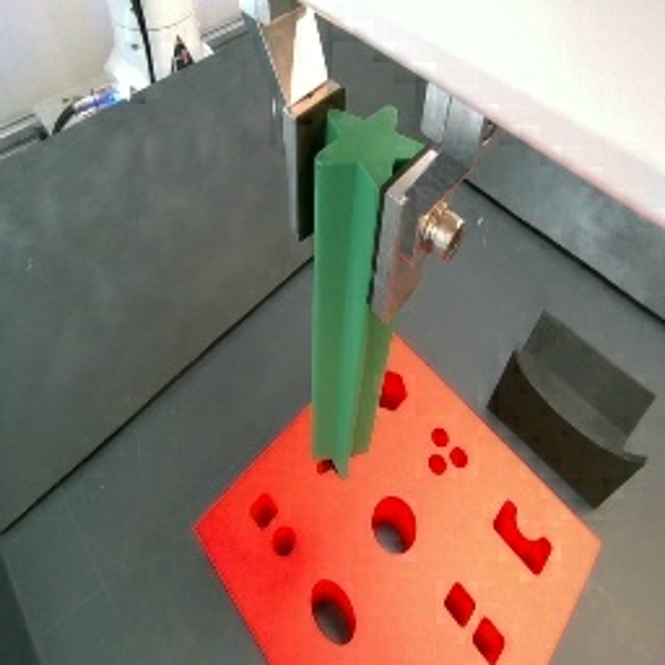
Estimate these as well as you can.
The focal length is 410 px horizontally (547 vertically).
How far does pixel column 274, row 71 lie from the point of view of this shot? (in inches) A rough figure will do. 5
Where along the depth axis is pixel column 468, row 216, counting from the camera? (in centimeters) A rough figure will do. 58
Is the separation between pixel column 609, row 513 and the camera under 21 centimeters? no
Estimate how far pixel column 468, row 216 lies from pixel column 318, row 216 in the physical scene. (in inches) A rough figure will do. 19
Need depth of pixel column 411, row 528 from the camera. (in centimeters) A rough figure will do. 33
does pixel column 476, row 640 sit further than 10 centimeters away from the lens yes
